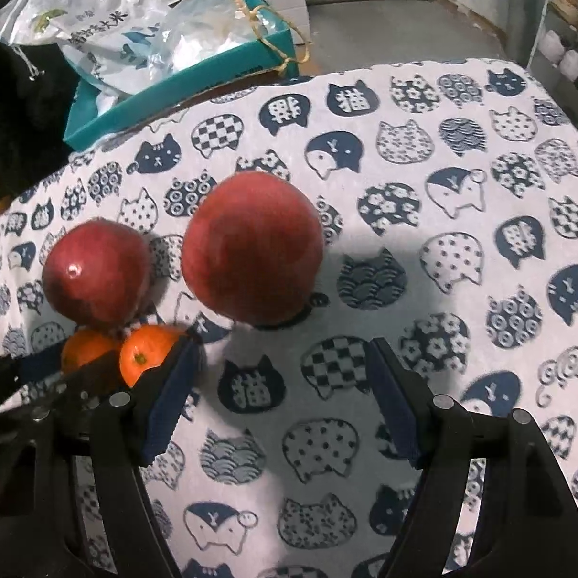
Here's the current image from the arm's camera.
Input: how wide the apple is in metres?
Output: 0.059m
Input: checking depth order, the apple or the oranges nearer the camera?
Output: The apple
